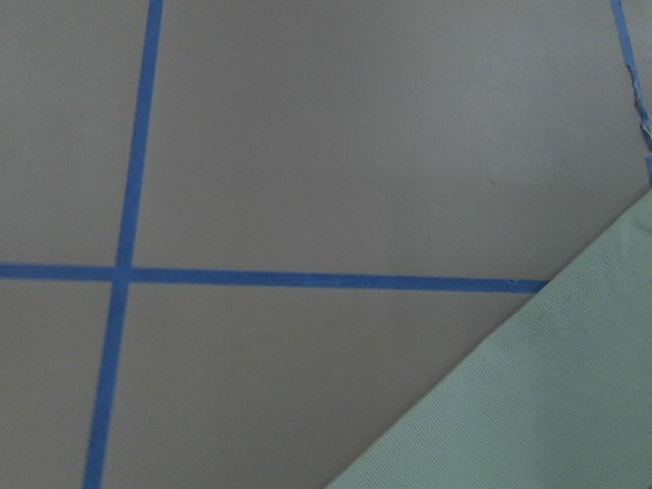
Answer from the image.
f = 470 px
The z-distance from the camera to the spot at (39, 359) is 28.0 cm.
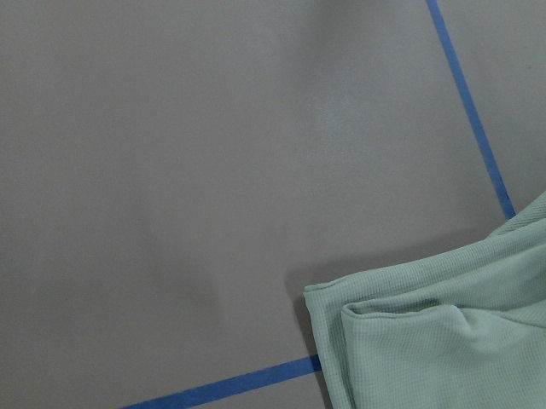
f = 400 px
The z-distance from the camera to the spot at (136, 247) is 24.9 cm.
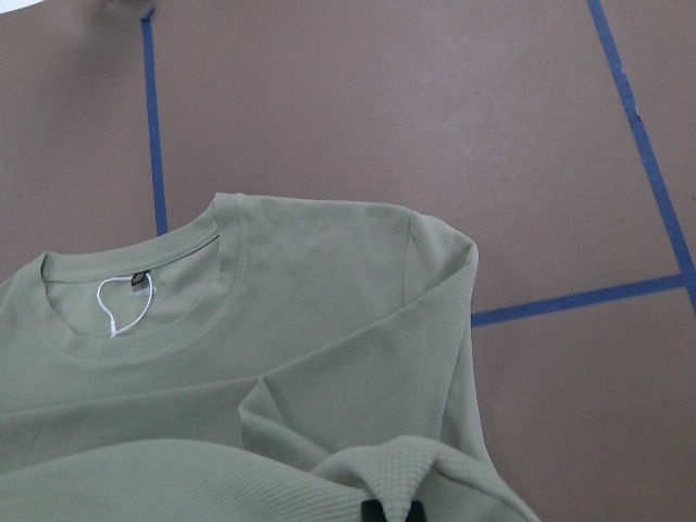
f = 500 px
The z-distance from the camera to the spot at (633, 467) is 33.7 cm.
